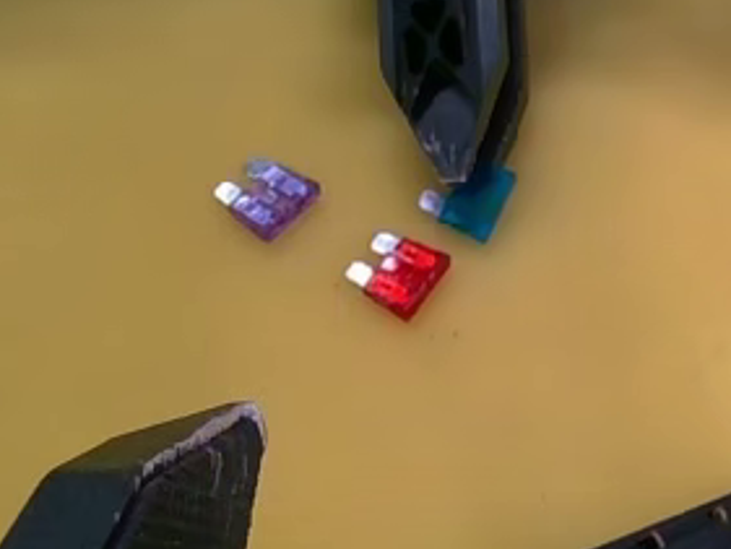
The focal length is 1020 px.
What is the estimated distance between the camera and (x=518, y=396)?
220mm

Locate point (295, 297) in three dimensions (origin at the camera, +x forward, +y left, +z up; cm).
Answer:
(23.1, 1.5, -0.5)

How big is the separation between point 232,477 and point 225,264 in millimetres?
139

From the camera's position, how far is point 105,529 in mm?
72

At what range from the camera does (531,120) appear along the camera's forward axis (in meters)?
0.256

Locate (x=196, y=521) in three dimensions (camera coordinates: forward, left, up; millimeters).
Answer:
(87, 14, -21)

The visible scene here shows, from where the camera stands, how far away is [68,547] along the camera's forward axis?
7.1 cm

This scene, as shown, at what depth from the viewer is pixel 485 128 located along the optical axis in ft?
0.759

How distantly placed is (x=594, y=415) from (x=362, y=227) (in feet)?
0.225

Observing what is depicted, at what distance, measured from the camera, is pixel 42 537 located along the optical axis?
7.2cm

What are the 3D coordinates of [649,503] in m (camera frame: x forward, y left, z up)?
(0.209, -0.060, -0.049)

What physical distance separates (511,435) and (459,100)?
0.075 meters

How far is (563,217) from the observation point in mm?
243

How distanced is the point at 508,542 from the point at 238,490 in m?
0.118

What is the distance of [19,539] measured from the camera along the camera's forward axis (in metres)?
0.072

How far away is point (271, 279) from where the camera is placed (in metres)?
0.233
